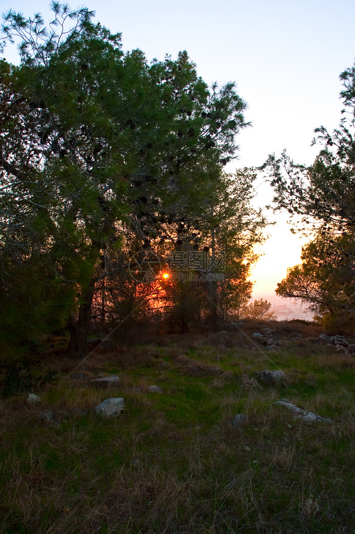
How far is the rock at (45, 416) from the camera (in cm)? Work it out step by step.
Opposite edges: (37, 416), (53, 416)
True size ≈ 19.8 cm
Size in pixels = 53 - 37 = 16 px
Focal length ≈ 330 px
Distance = focal length * true size / size in pixels = 330 * 19.8 / 16 = 408.4 cm
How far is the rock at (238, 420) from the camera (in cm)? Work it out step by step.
Opposite edges: (229, 422), (246, 422)
True size ≈ 20.9 cm
Size in pixels = 246 - 229 = 17 px
Distance = focal length * true size / size in pixels = 330 * 20.9 / 17 = 405.7 cm
